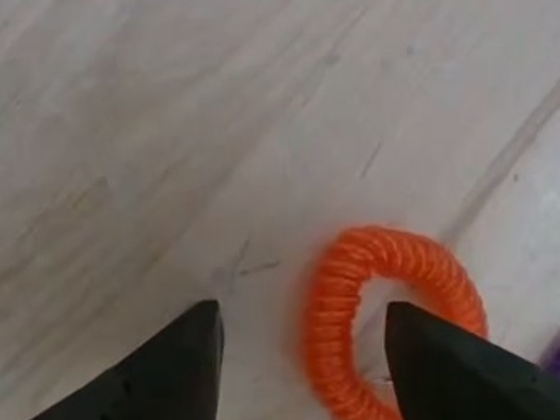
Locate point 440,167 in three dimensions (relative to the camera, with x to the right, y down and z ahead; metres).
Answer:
(0.033, -0.009, 0.113)

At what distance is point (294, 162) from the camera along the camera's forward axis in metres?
0.103

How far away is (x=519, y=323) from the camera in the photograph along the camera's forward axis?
0.416 feet

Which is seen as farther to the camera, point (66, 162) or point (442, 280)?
point (442, 280)

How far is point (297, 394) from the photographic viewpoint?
11.2cm

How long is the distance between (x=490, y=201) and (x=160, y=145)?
0.235 feet

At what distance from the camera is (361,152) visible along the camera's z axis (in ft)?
0.350

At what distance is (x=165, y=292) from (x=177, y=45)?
45 millimetres

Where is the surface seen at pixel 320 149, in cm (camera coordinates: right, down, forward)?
(0.8, -1.2, 10.4)

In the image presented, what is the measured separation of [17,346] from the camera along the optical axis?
3.64 inches

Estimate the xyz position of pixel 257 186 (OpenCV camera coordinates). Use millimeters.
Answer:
(-4, -4, 101)

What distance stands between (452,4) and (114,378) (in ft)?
0.302

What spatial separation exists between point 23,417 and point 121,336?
0.076 feet

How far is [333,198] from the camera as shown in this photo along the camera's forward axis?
0.106m

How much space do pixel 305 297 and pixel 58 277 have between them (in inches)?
1.87

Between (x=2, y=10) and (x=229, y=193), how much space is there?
0.048m

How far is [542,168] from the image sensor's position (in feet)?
0.396

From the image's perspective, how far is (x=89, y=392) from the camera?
6.5 centimetres

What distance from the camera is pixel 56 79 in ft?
0.286

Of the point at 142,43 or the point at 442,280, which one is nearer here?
the point at 142,43

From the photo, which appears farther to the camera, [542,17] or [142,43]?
[542,17]
